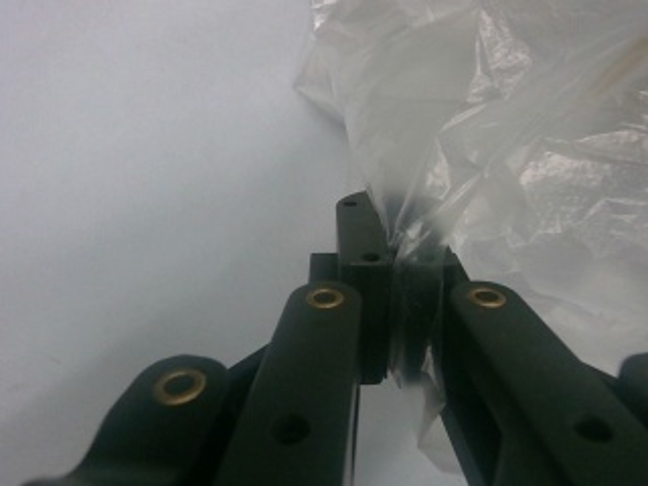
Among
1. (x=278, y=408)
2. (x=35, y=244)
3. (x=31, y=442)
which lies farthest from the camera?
(x=35, y=244)

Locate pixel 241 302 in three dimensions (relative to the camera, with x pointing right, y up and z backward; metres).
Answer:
(-0.025, -0.018, -0.136)

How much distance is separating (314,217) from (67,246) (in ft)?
0.252

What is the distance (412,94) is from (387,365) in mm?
103

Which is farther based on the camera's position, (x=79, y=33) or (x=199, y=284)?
(x=79, y=33)

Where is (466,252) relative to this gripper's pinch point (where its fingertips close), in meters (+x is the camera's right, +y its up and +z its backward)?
(0.038, -0.008, -0.040)

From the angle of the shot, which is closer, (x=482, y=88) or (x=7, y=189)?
(x=7, y=189)

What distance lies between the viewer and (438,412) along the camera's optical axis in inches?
3.26

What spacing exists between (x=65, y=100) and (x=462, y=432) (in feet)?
0.518

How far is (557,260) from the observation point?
0.527 feet

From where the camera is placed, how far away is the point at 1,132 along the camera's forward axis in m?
0.141

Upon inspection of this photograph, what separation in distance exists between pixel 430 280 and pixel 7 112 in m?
0.144

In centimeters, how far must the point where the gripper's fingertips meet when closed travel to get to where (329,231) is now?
5.2

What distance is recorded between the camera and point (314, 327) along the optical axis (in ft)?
0.232

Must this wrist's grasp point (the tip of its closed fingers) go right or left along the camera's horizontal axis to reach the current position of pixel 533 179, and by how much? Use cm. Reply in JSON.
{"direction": "right", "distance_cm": 6.8}

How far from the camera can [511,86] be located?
166 mm

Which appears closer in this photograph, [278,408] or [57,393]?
[278,408]

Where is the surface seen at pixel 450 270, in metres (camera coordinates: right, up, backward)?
(0.025, -0.005, -0.085)

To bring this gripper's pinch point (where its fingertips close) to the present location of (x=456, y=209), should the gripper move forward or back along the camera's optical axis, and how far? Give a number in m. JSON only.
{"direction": "forward", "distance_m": 0.035}

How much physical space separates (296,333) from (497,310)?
34mm

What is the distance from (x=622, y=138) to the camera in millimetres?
177

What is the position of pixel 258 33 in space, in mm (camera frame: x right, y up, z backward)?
(-28, 92, -194)

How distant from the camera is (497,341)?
0.214 ft

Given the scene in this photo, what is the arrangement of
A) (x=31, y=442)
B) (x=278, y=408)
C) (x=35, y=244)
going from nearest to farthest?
(x=278, y=408), (x=31, y=442), (x=35, y=244)

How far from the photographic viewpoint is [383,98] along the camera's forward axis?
150 millimetres

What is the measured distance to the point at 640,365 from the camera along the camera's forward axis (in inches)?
2.38

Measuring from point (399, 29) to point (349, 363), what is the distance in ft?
0.466
